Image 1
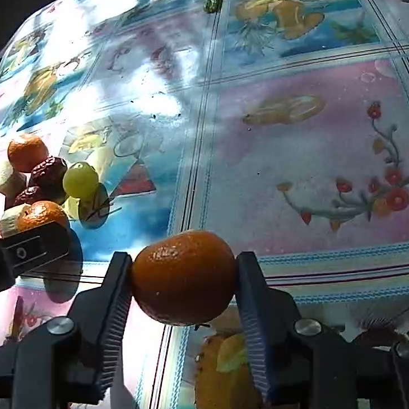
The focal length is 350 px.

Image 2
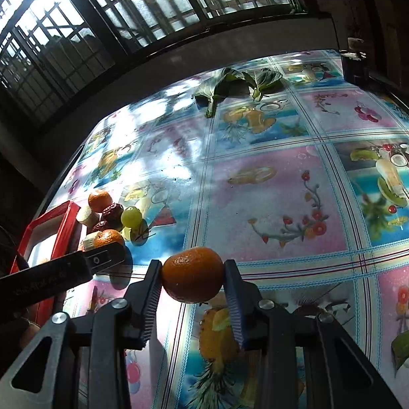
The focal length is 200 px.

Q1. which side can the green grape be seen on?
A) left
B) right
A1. A) left

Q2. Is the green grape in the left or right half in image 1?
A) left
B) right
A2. A) left

